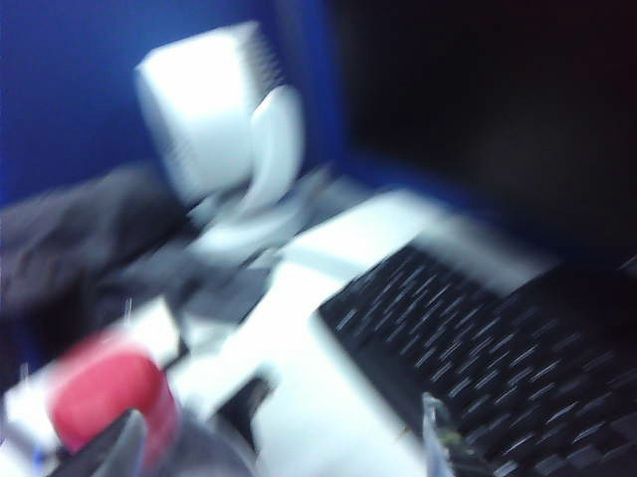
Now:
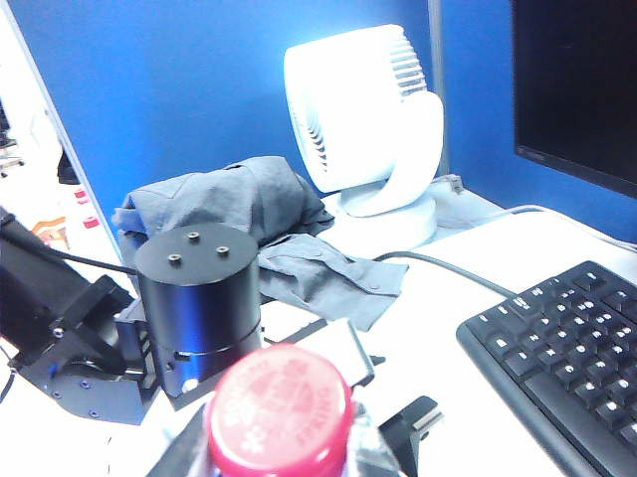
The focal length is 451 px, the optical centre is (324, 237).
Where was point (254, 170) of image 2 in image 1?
[114, 187]
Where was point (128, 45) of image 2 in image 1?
out of view
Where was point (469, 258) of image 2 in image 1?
[328, 250]
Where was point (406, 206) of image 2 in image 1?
[273, 206]
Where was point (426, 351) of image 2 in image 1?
[288, 337]
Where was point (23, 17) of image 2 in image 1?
out of view
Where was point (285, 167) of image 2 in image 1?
[148, 181]
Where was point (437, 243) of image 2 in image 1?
[301, 239]
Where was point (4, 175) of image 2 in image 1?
out of view
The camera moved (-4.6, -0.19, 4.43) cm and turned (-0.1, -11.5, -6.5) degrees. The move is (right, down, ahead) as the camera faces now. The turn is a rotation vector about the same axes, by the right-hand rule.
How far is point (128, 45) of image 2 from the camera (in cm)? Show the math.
Same point in image 1: out of view, so can't triangulate
Estimated depth ≈ 56.1 cm
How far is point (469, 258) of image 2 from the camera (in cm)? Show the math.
Same point in image 1: (328, 250)
Lens distortion: small
Without the rotation = (328, 250) rotated by (0.1, 11.5, 6.5) degrees = (418, 255)
Shift in x = 418 - 469 = -51 px
Pixels from centre = 418 - 324 = 94 px
Depth = (focal length * move right - pixels from centre * move ahead) / shift = (451 * (-4.6) - 94 * 4.43) / (-51) = (-2074.6 - 416.42) / (-51) = -2491.02 / (-51) = 48.8 cm
